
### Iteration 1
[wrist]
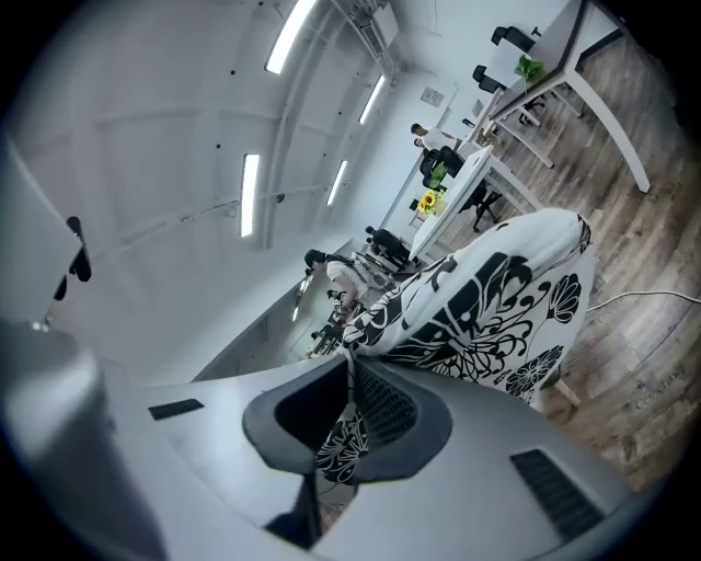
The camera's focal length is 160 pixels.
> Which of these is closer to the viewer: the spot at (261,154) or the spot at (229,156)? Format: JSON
{"answer": "spot at (229,156)"}

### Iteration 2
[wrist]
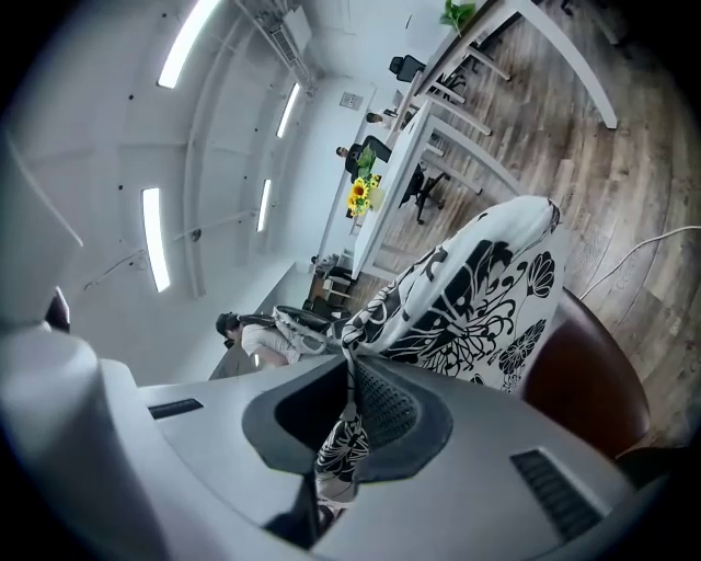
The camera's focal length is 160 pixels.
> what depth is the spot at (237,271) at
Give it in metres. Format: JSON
{"answer_m": 3.86}
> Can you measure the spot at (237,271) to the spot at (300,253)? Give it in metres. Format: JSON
{"answer_m": 2.11}
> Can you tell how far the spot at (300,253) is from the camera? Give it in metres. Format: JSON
{"answer_m": 5.39}

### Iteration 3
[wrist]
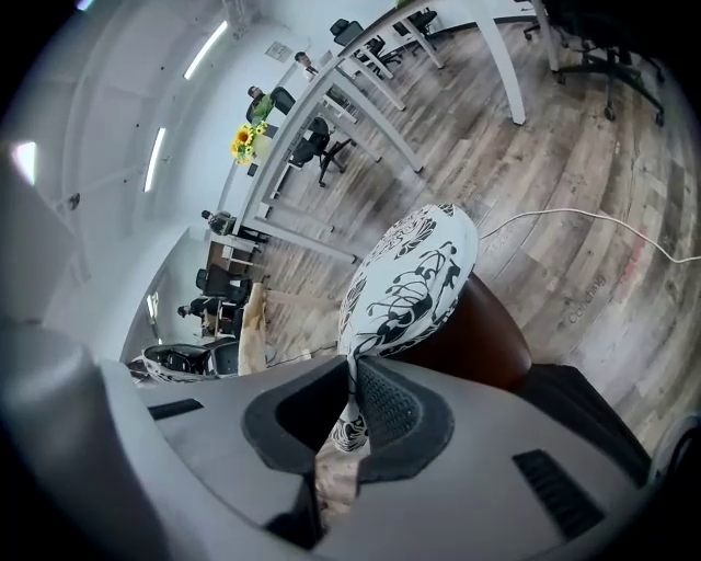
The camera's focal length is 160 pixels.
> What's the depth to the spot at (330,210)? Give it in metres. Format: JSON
{"answer_m": 1.63}
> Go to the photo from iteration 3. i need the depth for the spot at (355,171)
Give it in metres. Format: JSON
{"answer_m": 1.46}
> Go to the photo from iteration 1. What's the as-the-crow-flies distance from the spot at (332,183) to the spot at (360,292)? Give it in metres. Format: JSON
{"answer_m": 3.51}
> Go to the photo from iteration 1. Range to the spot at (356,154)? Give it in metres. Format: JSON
{"answer_m": 4.27}
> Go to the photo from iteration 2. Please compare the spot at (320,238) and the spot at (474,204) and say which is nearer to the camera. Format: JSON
{"answer": "spot at (474,204)"}
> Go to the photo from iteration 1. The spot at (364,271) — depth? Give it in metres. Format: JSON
{"answer_m": 1.51}
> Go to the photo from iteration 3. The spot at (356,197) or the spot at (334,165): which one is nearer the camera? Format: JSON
{"answer": "spot at (356,197)"}
